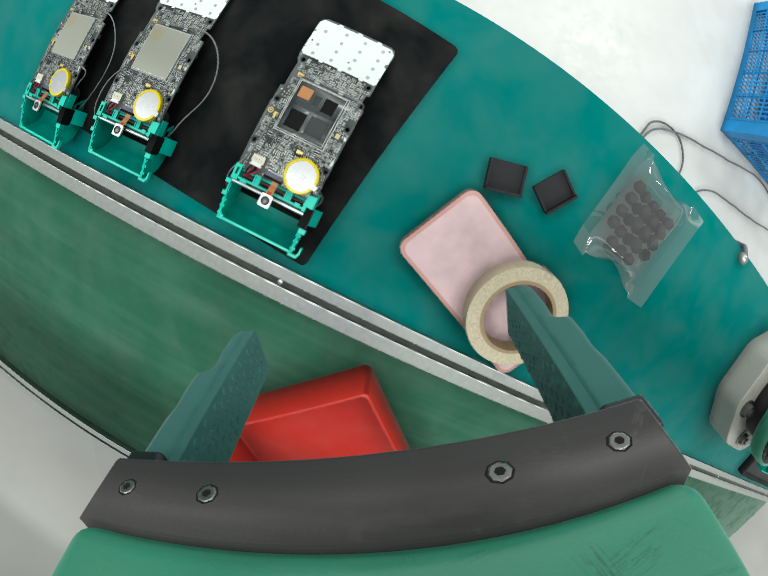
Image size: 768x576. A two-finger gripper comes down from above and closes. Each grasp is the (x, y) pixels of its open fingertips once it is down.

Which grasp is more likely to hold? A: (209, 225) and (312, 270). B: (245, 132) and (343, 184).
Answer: B

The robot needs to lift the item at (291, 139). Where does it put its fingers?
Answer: [[253, 112], [358, 156]]

